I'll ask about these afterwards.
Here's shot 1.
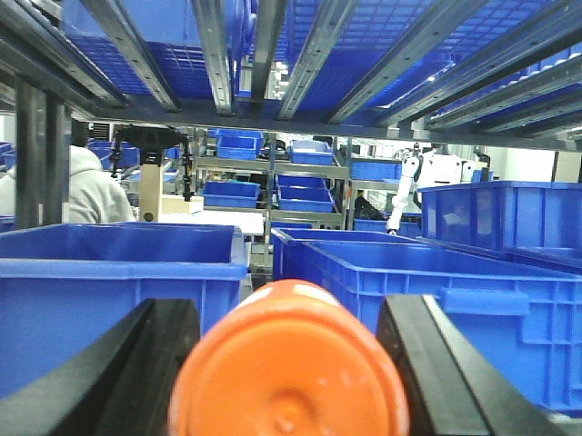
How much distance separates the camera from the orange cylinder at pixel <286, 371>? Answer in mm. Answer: 82
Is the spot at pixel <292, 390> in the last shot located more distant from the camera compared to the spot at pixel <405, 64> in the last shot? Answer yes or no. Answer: No
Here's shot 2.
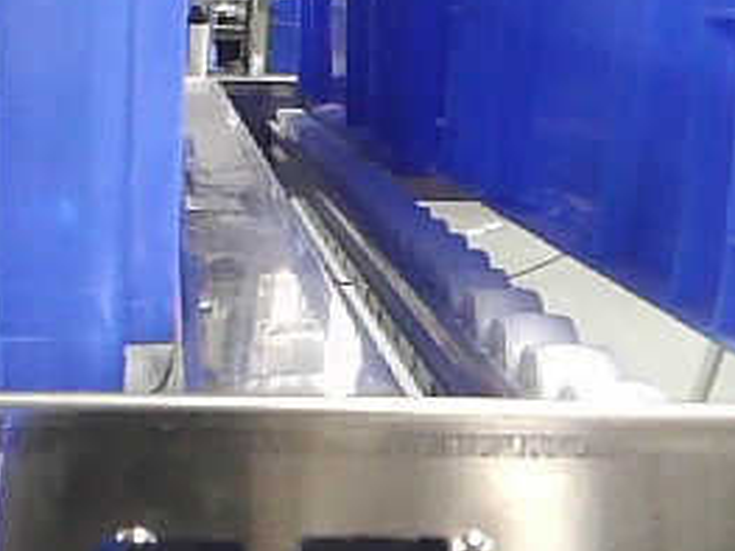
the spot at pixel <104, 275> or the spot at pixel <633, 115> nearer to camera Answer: spot at pixel <104, 275>
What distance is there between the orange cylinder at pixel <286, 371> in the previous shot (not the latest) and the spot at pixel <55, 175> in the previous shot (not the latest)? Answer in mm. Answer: 1089
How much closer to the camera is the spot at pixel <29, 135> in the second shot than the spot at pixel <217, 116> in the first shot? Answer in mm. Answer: 1002
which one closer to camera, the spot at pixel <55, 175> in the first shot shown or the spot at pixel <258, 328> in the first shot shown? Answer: spot at pixel <258, 328> in the first shot shown
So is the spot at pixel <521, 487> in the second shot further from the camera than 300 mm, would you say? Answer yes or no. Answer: No
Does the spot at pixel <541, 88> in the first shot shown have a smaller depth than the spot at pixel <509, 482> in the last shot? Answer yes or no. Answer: No
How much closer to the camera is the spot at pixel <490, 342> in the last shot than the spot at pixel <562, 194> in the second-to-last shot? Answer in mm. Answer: 559
